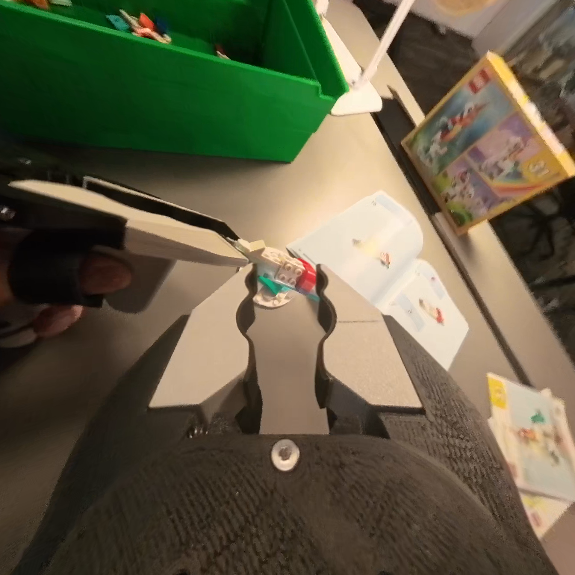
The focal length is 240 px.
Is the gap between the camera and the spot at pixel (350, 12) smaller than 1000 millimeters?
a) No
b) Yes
b) Yes
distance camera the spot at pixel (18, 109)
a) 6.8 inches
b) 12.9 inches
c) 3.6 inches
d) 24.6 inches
a) 6.8 inches
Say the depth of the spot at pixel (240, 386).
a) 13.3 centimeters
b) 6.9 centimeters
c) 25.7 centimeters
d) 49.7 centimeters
b) 6.9 centimeters
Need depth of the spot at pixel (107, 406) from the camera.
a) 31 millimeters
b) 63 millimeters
b) 63 millimeters
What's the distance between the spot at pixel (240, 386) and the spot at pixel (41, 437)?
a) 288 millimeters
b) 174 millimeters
b) 174 millimeters
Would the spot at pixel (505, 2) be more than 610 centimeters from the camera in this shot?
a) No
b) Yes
a) No
